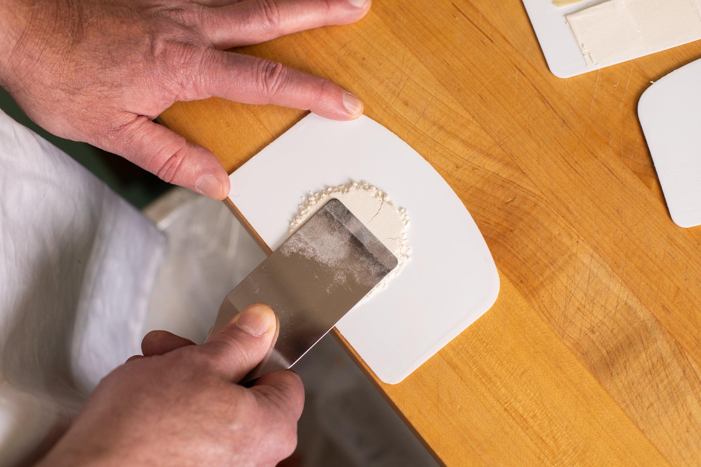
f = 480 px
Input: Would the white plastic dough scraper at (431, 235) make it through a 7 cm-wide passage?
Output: no
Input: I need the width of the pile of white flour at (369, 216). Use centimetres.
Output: 5.2
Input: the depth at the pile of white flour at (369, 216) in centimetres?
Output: 22.2
